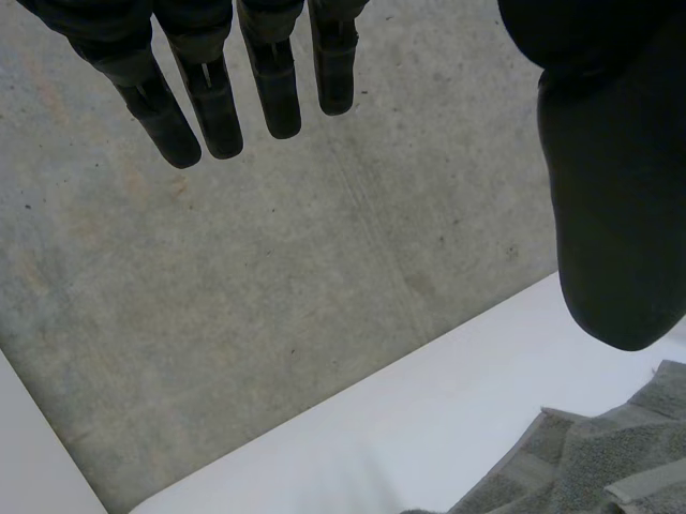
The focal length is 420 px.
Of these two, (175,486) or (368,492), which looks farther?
(175,486)

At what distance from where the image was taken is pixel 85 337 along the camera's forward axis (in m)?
0.616

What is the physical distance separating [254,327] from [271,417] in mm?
152

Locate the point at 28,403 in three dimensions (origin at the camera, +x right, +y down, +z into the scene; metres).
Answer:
(-0.439, 0.199, 0.580)

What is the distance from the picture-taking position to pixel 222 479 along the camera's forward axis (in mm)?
602

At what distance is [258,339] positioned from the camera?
2.193ft

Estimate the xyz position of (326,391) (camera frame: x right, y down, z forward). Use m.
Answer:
(-0.029, 0.217, 0.696)

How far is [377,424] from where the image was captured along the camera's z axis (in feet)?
1.832

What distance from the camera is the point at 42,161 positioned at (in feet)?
1.915

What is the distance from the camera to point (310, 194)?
66.5 centimetres

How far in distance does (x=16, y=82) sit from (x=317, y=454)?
0.648 metres

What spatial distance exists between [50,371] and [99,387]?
0.229 ft

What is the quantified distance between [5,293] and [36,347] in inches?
3.42

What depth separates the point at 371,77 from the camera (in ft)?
2.192

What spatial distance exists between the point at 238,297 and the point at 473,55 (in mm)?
555

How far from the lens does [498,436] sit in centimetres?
45.0

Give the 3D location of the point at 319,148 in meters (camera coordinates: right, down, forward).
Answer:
(-0.038, -0.177, 0.662)

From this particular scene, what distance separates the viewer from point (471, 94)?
705 mm

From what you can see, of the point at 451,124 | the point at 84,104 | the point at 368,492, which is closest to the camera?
the point at 368,492

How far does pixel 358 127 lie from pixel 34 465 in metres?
0.648

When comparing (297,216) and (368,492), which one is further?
(297,216)

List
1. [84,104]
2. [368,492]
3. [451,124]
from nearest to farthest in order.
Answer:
[368,492]
[84,104]
[451,124]
